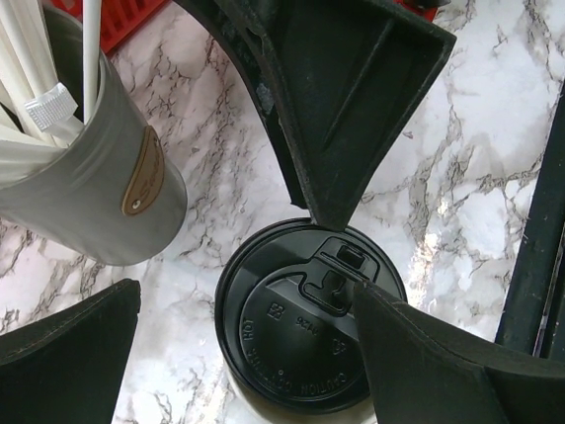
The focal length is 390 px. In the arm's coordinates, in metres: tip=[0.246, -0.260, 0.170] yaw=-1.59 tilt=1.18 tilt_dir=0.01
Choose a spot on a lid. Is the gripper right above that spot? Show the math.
Lid: at (283, 316)
Going straight down, the gripper lands at: (251, 301)
Offset right in the image: about 0.014 m
Offset up in the image: about -0.007 m
Image right, in the arm's axes = (cos(yaw), sin(yaw)) = (cos(-1.59), sin(-1.59)) = (-0.019, -1.000)
Image up, in the arm's axes = (-sin(yaw), cos(yaw)) = (1.000, -0.019)
Move = offset right * image right + offset up * image up = 0.014 * (-0.019, -1.000) + (-0.007) * (1.000, -0.019) = (-0.007, -0.014) m
Target = tip + move = (0.246, -0.260) + (-0.007, -0.014) = (0.239, -0.274) m
Length of the move = sqrt((-0.007)^2 + (-0.014)^2) = 0.016 m
Lined up (within 0.02 m)? 0.016 < 0.02, so yes
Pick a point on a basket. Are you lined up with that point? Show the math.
Basket: at (121, 15)
Going straight down, the gripper lands at: (251, 301)
Offset right in the image: about -0.127 m
Offset up in the image: about 0.268 m
Image right, in the arm's axes = (cos(yaw), sin(yaw)) = (cos(-1.59), sin(-1.59)) = (-0.019, -1.000)
Image up, in the arm's axes = (-sin(yaw), cos(yaw)) = (1.000, -0.019)
Move = offset right * image right + offset up * image up = -0.127 * (-0.019, -1.000) + 0.268 * (1.000, -0.019) = (0.270, 0.122) m
Target = tip + move = (0.246, -0.260) + (0.270, 0.122) = (0.516, -0.138) m
Length of the move = sqrt(0.270^2 + 0.122^2) = 0.296 m
Lined up (within 0.02 m)? 0.296 >= 0.02, so no
